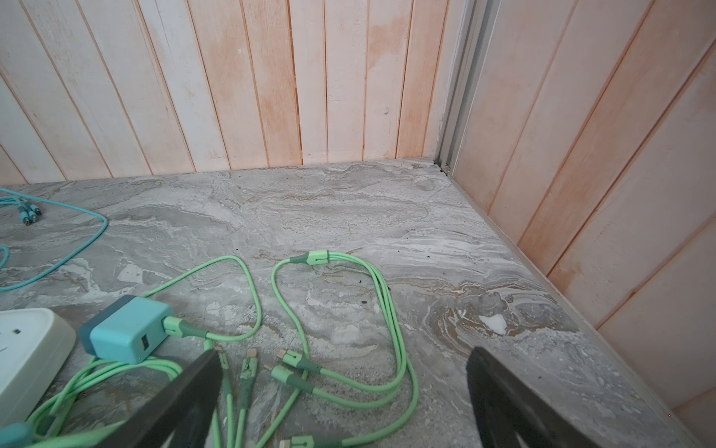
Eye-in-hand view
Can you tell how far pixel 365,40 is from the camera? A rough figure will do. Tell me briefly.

It's about 16 inches away.

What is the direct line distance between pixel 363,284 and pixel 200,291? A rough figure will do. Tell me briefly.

It's about 6 inches.

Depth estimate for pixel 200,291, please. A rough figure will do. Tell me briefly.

Somewhere near 10 inches.

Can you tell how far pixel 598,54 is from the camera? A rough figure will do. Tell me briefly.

That's 10 inches.

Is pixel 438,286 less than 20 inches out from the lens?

Yes

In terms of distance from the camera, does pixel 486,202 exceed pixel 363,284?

Yes

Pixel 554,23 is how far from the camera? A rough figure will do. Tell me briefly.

11 inches, roughly.

